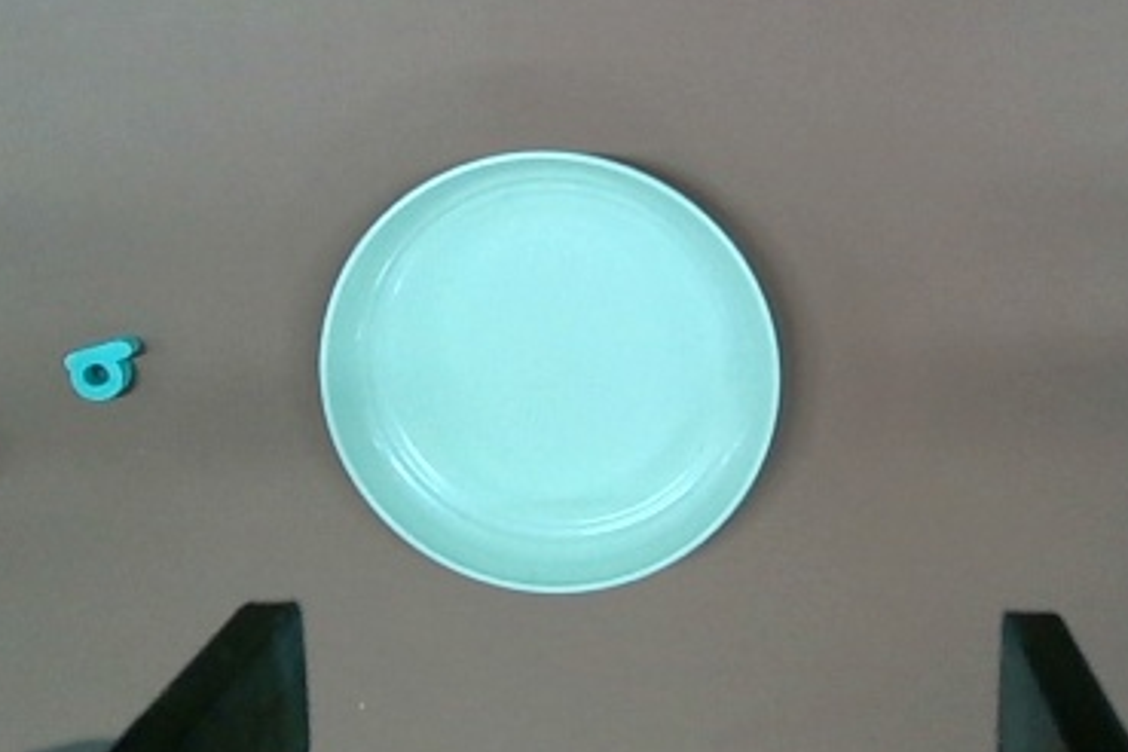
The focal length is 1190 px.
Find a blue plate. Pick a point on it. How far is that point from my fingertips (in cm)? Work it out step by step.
Where the fingertips would meet: pixel (663, 637), depth ~ 16.4 cm
Blue plate: pixel (545, 346), depth ~ 52.8 cm
Forward = object depth - fingertip depth = 52.8 - 16.4 = 36.4 cm
Right of the fingertips ~ -7.6 cm
Down from the fingertips ~ 0.3 cm
Straight-line distance = sqrt(forward**2 + right**2 + down**2) = sqrt(36.4**2 + (-7.6)**2 + 0.3**2) = 37.2 cm
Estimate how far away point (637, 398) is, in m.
0.532
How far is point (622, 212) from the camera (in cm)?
51.6
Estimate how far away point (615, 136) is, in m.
0.516
